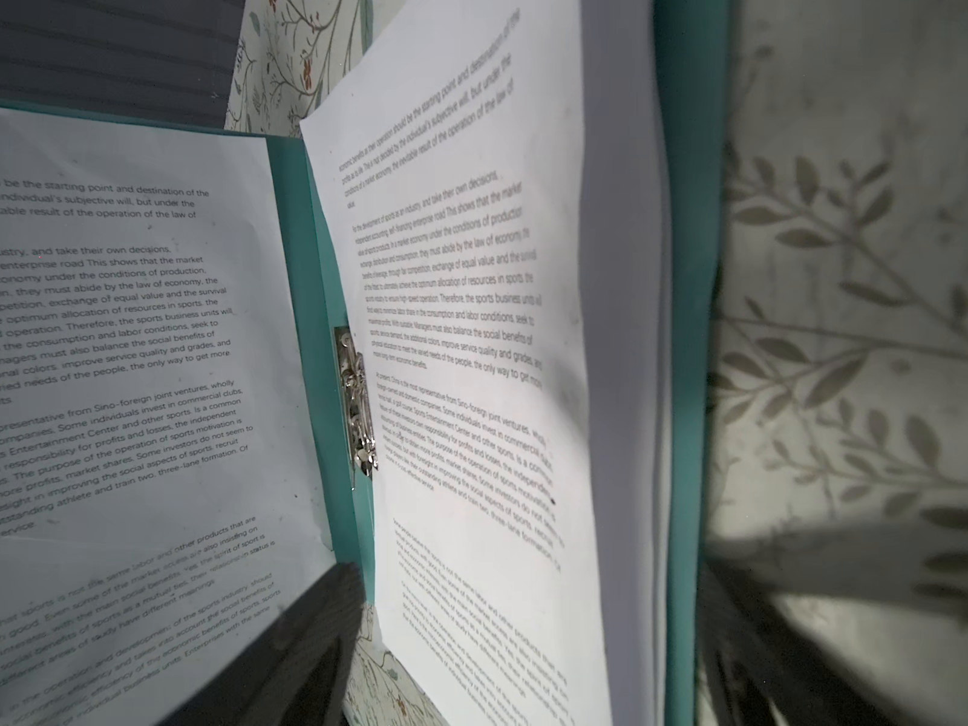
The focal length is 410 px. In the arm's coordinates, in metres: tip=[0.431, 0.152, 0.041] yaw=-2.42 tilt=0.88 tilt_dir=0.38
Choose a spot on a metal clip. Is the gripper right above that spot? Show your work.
Metal clip: at (351, 366)
Where the gripper would land: (596, 537)
Gap right in the picture ≈ -0.185 m
Gap up in the picture ≈ 0.012 m
Picture right, in the arm's axes = (cos(yaw), sin(yaw)) = (cos(-2.42), sin(-2.42)) = (-0.751, -0.661)
Picture up, in the arm's axes = (-sin(yaw), cos(yaw)) = (0.661, -0.751)
Move = gap right · picture right + gap up · picture up = -0.185 · (-0.751, -0.661) + 0.012 · (0.661, -0.751) = (0.147, 0.113) m
Target = tip + move = (0.431, 0.152) + (0.147, 0.113) = (0.578, 0.265) m
Length of the move = √(0.147² + 0.113²) = 0.185 m
Lined up (within 0.02 m)? 0.185 ≥ 0.02, so no
